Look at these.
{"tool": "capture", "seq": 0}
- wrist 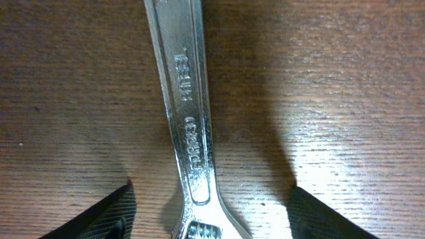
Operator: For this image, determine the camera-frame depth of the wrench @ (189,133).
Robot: Roughly 0.082 meters from the viewpoint.
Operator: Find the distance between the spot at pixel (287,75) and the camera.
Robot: Close to 0.079 meters.
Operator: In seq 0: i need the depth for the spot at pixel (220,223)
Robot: That's 0.094 meters.
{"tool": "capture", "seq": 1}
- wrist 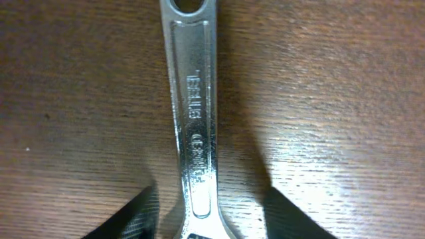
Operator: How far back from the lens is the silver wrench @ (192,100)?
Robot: Estimated at 0.079 meters.
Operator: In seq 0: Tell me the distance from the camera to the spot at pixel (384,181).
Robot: 0.094 meters.
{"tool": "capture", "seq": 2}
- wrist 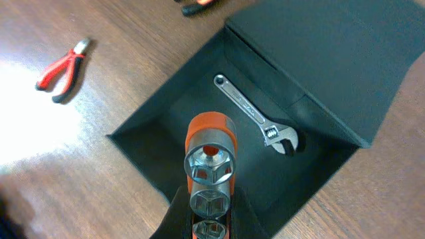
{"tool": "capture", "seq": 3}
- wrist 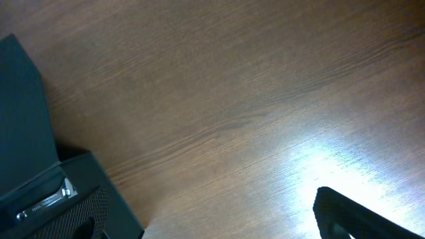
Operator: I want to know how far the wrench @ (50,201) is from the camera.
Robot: I'd estimate 0.396 meters.
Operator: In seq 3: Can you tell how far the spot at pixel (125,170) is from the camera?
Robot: That's 0.393 meters.
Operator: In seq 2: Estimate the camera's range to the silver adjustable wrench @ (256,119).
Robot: 0.298 meters.
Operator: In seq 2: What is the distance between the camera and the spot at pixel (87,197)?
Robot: It's roughly 0.306 meters from the lens.
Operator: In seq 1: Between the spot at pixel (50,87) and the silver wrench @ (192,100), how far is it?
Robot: Around 0.056 meters, point to point.
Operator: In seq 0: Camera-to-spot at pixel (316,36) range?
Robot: 0.074 meters from the camera.
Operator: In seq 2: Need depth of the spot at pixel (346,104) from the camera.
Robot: It's 0.229 meters away.
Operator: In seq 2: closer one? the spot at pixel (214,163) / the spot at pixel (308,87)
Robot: The spot at pixel (214,163), by the look of it.
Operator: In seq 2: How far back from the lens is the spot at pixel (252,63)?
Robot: The camera is 0.263 meters from the spot at pixel (252,63).
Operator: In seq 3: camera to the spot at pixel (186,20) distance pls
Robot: Depth: 0.374 meters.
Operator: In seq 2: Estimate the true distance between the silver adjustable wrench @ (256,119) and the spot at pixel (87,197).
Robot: Approximately 0.264 meters.
